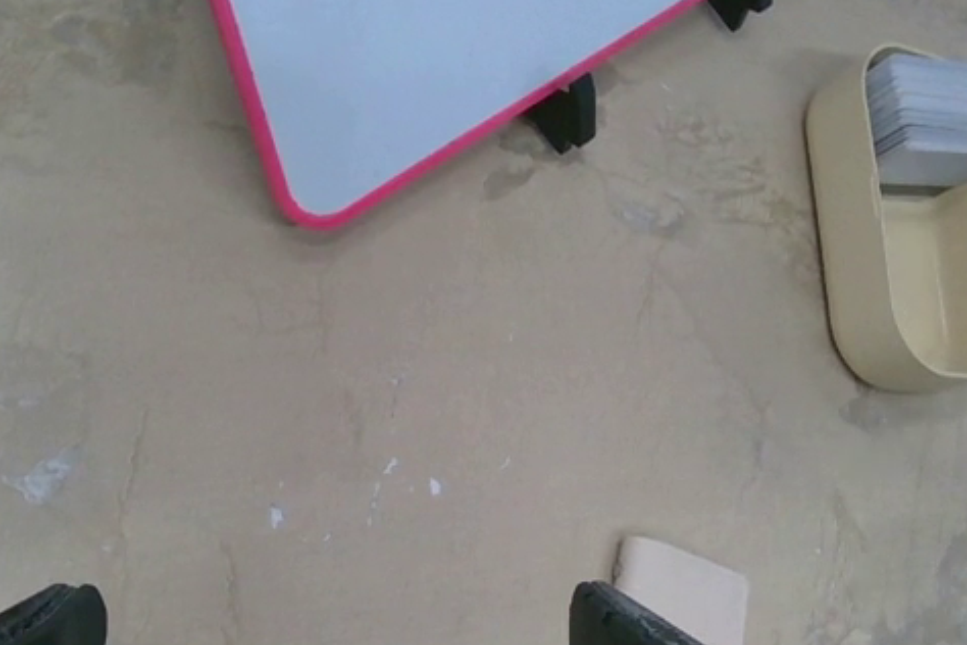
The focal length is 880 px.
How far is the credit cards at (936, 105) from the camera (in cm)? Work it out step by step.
Real size ≈ 7.2 cm
Edge pixels: (929, 58), (949, 185)
Size in pixels = √((949 − 929)² + (185 − 58)²) = 129 px
Distance from the camera = focal length × real size ÷ size in pixels = 880 × 7.2 ÷ 129 = 49.1 cm
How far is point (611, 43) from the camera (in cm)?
41.2
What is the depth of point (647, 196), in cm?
44.7
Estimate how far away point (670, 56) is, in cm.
46.9
